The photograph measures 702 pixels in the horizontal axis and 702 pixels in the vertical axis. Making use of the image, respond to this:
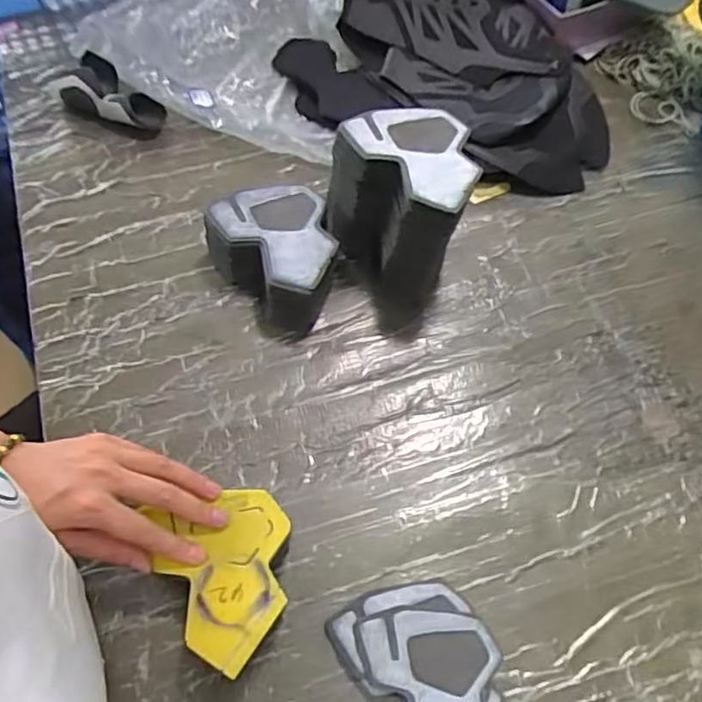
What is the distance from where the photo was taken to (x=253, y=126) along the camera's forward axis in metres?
0.661

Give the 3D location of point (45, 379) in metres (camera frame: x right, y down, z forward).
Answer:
(-0.264, 0.024, 0.546)

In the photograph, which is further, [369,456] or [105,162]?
[105,162]

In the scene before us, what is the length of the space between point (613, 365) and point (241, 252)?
13.94 inches

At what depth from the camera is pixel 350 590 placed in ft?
1.594

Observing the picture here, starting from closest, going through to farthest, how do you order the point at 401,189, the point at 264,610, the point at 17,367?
1. the point at 264,610
2. the point at 401,189
3. the point at 17,367

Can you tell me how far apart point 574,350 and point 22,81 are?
0.650 meters

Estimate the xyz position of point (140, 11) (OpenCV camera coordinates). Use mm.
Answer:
(-247, -398, 743)

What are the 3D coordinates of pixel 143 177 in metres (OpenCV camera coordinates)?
(-0.214, -0.179, 0.652)

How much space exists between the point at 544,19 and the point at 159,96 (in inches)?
16.60

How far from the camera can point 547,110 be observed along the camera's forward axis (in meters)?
0.653

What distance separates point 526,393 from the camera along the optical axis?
0.568 meters

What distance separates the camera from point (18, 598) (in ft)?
0.969

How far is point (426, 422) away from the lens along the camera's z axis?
1.803ft

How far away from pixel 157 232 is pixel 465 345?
0.318 m

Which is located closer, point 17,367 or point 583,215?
point 583,215

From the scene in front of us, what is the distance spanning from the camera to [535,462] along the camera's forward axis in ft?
1.769

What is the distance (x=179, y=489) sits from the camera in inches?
17.36

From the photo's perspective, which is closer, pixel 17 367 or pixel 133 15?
pixel 133 15

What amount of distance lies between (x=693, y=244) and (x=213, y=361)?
49.6cm

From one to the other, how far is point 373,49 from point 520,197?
228 mm

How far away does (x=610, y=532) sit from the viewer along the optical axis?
515mm

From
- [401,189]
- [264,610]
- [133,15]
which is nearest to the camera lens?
[264,610]
